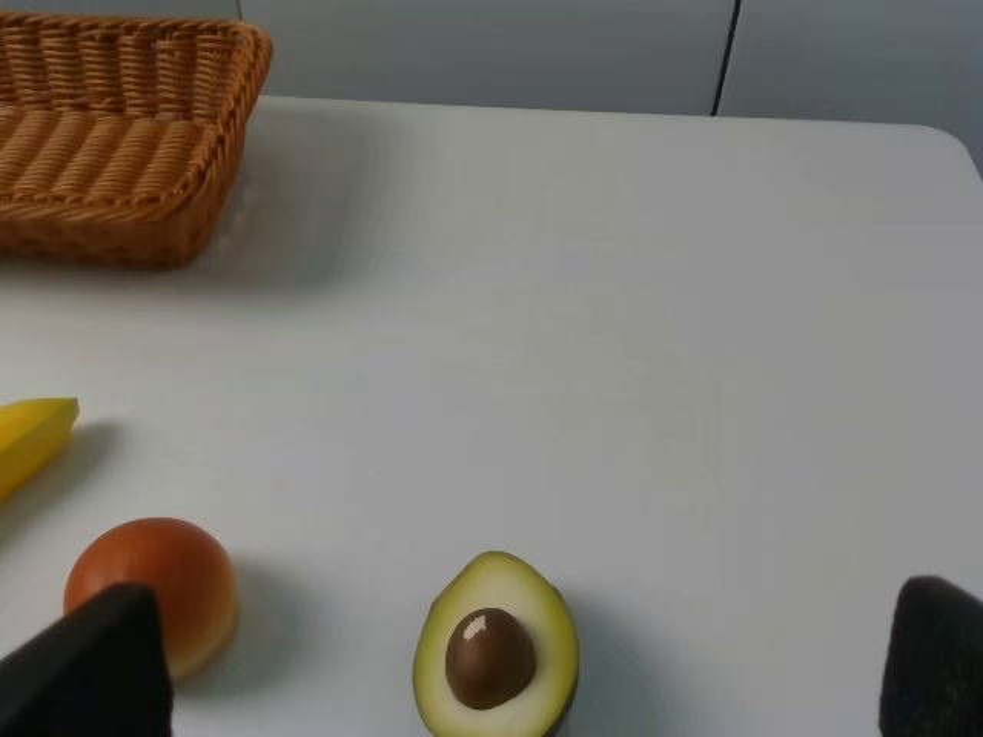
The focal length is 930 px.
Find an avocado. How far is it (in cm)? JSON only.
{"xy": [496, 664], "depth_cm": 34.0}
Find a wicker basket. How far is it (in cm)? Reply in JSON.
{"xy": [125, 111], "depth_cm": 61.7}
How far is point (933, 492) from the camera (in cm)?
45.1
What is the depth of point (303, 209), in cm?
57.2
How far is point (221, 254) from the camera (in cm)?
54.3
